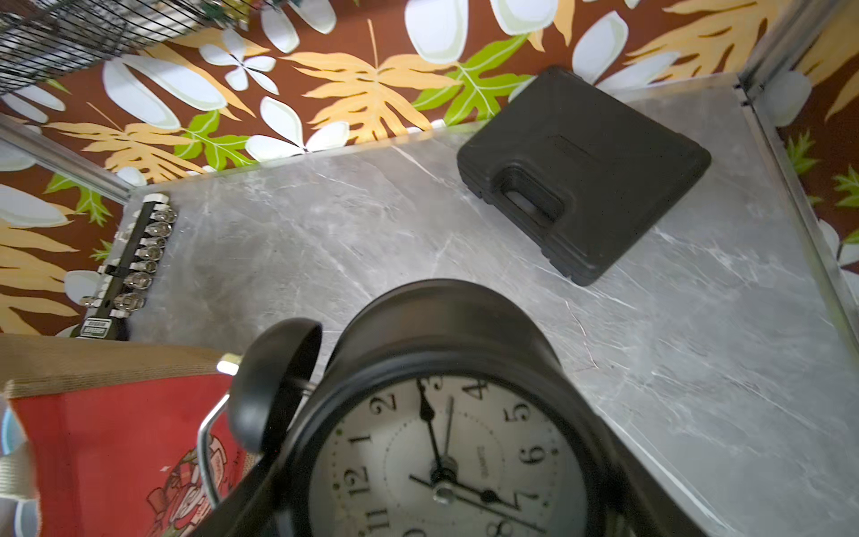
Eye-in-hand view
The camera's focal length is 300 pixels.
<question>teleop here, will the black case fit between the pads at 20 in open? Yes or no?</question>
<answer>Yes</answer>
<question>Need depth of the black case from the camera.</question>
<answer>About 13.9 in</answer>
